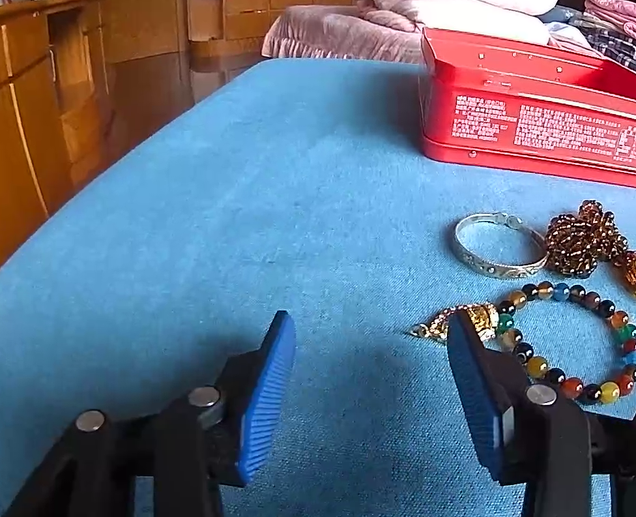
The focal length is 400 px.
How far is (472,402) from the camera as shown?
0.085 metres

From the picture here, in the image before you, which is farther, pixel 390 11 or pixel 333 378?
pixel 390 11

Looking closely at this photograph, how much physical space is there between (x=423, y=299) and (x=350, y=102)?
0.836 ft

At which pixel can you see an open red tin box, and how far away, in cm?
(560, 124), 21.8 cm

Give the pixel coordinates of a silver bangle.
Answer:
(498, 245)

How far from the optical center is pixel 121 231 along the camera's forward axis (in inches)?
7.67

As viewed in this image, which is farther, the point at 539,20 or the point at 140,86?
the point at 140,86

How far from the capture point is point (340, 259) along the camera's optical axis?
0.178 metres

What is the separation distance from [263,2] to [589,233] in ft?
11.378

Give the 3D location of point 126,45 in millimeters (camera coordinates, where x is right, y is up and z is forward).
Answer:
(-1880, 1908, 3080)

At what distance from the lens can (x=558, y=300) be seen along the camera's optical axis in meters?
0.151

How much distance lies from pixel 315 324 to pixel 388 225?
2.90 inches

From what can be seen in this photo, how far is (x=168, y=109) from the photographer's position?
6.537 feet

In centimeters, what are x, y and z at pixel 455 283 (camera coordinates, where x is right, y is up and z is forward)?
(5.8, -1.2, 16.4)

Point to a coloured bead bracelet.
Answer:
[573,346]

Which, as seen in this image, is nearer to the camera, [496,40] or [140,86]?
[496,40]

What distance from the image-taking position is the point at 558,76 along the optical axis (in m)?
0.378

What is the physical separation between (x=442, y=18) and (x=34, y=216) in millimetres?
1310

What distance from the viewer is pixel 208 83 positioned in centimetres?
241.2

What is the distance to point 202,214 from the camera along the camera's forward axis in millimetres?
207
